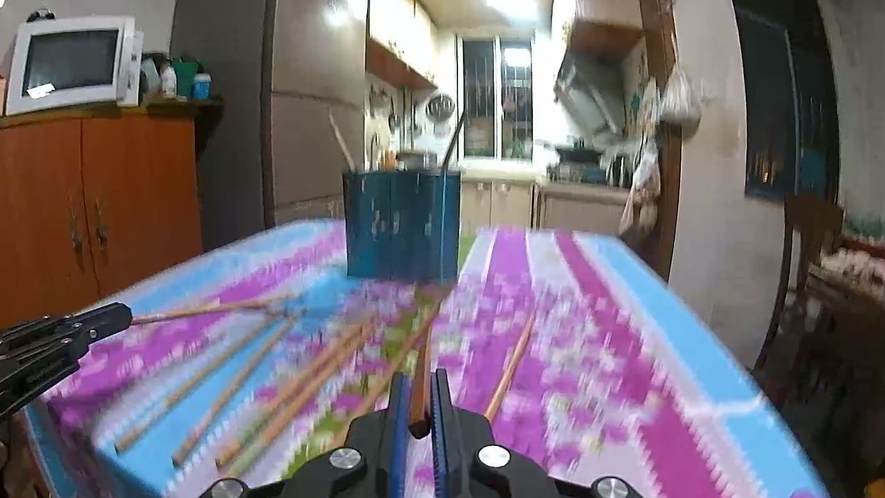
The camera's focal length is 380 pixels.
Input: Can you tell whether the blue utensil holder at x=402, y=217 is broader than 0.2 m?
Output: No
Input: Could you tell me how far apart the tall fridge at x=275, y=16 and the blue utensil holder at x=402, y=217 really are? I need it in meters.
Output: Approx. 0.917 m
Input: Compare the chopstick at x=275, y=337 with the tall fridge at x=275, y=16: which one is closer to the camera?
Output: The chopstick
